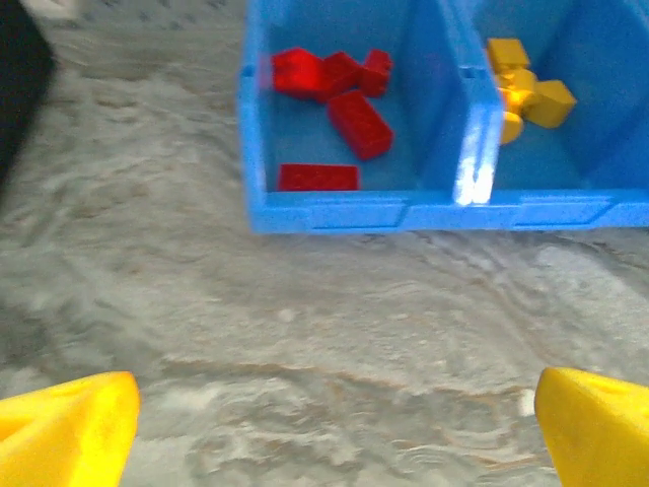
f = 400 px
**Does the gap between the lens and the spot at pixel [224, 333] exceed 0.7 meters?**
no

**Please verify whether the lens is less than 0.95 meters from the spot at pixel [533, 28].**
yes

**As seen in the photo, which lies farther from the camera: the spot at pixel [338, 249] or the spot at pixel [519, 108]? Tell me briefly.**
The spot at pixel [519, 108], I'd say.

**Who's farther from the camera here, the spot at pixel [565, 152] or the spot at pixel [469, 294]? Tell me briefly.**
The spot at pixel [565, 152], I'd say.

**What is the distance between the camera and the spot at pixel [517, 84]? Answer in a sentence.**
I'd estimate 0.359 meters.

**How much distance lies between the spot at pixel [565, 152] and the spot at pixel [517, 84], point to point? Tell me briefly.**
About 0.081 meters.

